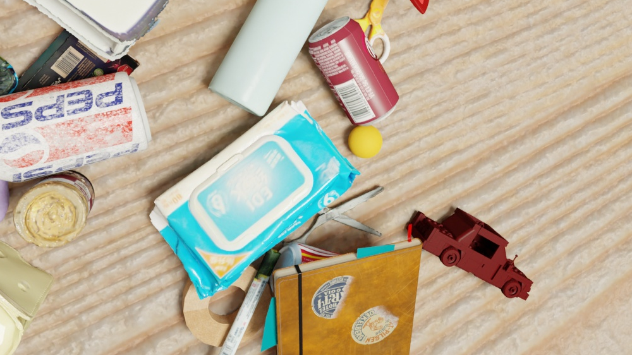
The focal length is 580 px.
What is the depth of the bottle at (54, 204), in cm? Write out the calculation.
Edge pixels: (14, 209), (91, 209)
Physical span: about 7.1 cm
Apparent span = 91 - 14 = 77 px
Distance from the camera = focal length * physical span / apparent span = 580 * 7.1 / 77 = 53.5 cm
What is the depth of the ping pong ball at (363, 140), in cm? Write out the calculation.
Edge pixels: (347, 142), (382, 142)
Physical span: about 4.1 cm
Apparent span = 382 - 347 = 35 px
Distance from the camera = focal length * physical span / apparent span = 580 * 4.1 / 35 = 67.9 cm
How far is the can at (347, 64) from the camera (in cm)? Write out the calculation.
Edge pixels: (324, 24), (383, 118)
Physical span: about 12.4 cm
Apparent span = sqrt((383 - 324)^2 + (118 - 24)^2) = 111 px
Distance from the camera = focal length * physical span / apparent span = 580 * 12.4 / 111 = 64.8 cm
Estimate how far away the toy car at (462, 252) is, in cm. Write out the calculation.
Edge pixels: (412, 216), (532, 284)
Physical span: about 17.3 cm
Apparent span = sqrt((532 - 412)^2 + (284 - 216)^2) = 138 px
Distance from the camera = focal length * physical span / apparent span = 580 * 17.3 / 138 = 72.7 cm
